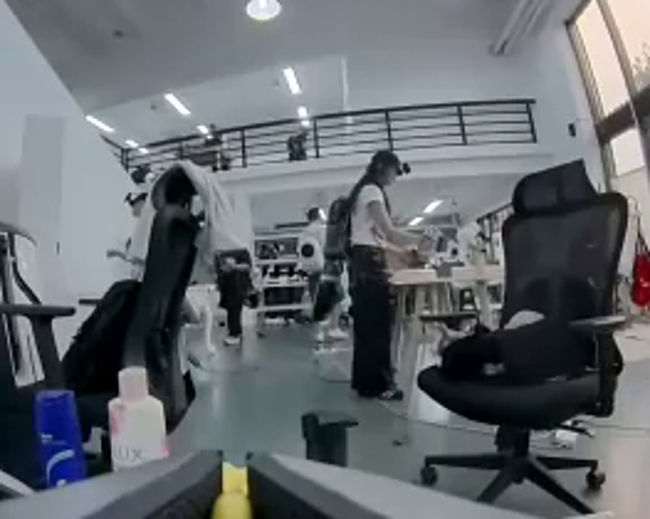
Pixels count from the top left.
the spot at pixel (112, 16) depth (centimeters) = 450
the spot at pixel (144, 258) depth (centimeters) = 98
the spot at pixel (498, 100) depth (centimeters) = 580
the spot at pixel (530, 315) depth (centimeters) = 129
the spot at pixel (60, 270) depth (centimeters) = 191
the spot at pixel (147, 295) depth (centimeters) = 95
